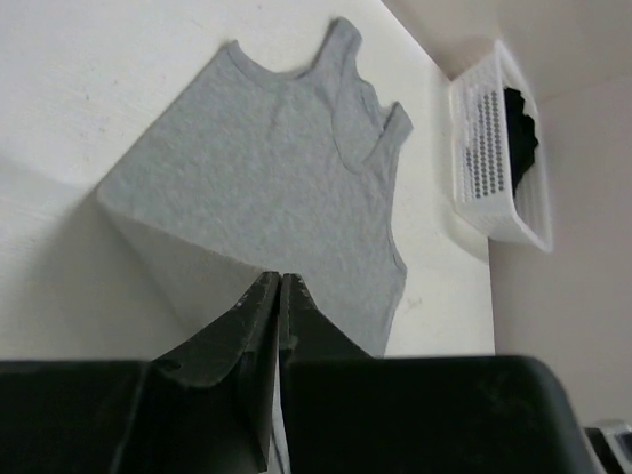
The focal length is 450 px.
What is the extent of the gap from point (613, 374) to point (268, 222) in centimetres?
67.4

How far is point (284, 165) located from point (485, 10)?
0.51 metres

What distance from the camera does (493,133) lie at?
763 millimetres

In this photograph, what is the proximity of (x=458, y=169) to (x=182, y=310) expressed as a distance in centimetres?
60.9

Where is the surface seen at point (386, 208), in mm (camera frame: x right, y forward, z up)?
(96, 611, 39)

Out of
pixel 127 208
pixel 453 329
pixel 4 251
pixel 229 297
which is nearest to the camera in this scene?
pixel 4 251

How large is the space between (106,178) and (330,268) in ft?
0.85

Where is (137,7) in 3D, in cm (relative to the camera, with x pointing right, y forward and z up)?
(-14.6, 35.4, 18.9)

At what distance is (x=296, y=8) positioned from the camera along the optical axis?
523 mm

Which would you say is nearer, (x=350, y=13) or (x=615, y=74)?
(x=350, y=13)

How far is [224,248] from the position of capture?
0.39 meters

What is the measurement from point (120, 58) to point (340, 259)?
30.1cm

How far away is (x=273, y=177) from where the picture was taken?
44.8cm

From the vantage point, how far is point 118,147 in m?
0.32

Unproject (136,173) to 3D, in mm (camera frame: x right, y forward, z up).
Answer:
(-137, 332, 49)

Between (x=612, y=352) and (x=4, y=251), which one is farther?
(x=612, y=352)

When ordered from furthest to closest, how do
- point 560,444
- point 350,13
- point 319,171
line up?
point 350,13 > point 319,171 > point 560,444

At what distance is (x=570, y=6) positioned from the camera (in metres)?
0.72

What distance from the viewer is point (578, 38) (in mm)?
781

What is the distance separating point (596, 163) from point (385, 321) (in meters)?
0.59

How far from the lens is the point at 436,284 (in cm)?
69.3

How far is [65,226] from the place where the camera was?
0.29m

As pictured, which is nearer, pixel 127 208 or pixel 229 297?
pixel 127 208
